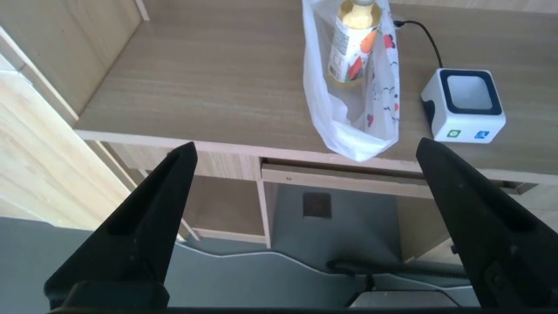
**Question:** what depth is the surface at x=487, y=169 at
Tell me briefly.
**Answer:** Close to 45.9 centimetres.

**Question:** Which would the camera see as farther away: the surface at x=520, y=154 or the surface at x=246, y=279? Answer in a sentence.
**Answer:** That's the surface at x=246, y=279.

**Question:** Which is the more distant of the surface at x=249, y=25 and the surface at x=31, y=266? Tell me briefly.
**Answer:** Looks like the surface at x=31, y=266.

**Question:** Find the depth of the surface at x=93, y=160. Tell me briefly.
**Answer:** Depth: 59.7 centimetres.

**Question:** What's the camera depth reading for the surface at x=91, y=221? Answer in a sentence.
**Answer:** That's 98.3 centimetres.

**Question:** distance the surface at x=249, y=25 and the surface at x=520, y=154
Tell me briefly.
**Answer:** About 58.4 centimetres, straight-line.

**Question:** Please give distance of the surface at x=31, y=266 from the surface at x=93, y=160. Tell me briefly.
**Answer:** Looks like 83.6 centimetres.

**Question:** What is the Euclidean distance between the surface at x=246, y=279 and the surface at x=91, y=221? Tell me briefly.
**Answer:** Roughly 57.1 centimetres.

